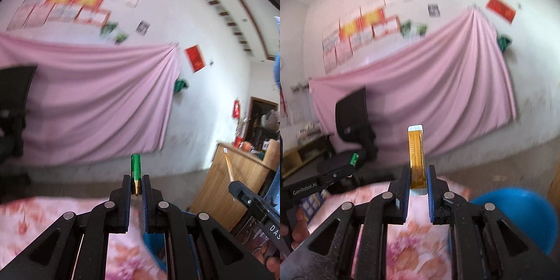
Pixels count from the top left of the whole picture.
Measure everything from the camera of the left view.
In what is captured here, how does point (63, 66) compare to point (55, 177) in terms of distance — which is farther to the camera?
point (55, 177)

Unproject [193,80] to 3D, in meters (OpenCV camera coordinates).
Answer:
(0.656, -0.733, 1.409)

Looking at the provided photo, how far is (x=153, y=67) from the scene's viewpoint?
3.535 feet

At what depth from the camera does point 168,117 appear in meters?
1.272

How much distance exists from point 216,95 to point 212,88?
0.499ft

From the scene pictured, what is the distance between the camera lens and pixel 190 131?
5.409ft

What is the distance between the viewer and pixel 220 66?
1637 millimetres

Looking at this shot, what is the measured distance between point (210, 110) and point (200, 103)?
305mm

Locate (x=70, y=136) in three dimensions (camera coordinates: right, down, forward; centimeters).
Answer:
(-52.0, -2.7, 90.3)

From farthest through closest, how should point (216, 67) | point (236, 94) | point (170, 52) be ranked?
point (236, 94) → point (216, 67) → point (170, 52)

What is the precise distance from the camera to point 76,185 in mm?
1053

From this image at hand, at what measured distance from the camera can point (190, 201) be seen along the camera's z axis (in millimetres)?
1228

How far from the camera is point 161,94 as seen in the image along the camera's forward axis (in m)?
1.171

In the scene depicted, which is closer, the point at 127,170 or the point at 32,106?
the point at 32,106

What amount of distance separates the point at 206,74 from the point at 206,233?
1.952 meters

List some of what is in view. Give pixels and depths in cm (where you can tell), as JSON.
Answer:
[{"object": "green battery", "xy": [135, 167], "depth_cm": 12.3}, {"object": "pink sheet", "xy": [82, 103], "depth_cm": 87.4}, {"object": "black office chair", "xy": [5, 112]}, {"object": "wooden cabinet", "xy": [215, 190], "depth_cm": 72.6}]

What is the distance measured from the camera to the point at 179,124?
4.915ft

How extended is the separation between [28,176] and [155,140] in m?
1.256
